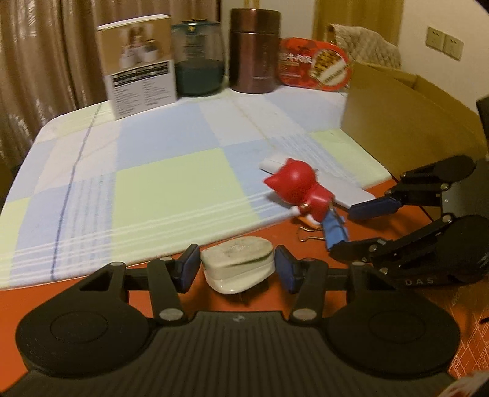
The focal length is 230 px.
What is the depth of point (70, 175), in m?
0.263
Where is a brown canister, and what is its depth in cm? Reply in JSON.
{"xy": [255, 52], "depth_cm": 40.3}
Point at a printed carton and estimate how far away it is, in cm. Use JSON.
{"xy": [141, 70], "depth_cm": 34.1}
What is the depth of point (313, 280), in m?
0.082
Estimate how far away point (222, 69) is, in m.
0.437
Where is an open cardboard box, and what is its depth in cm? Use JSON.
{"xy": [406, 122], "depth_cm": 22.8}
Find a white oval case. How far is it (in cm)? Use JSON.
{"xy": [235, 260], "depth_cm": 14.1}
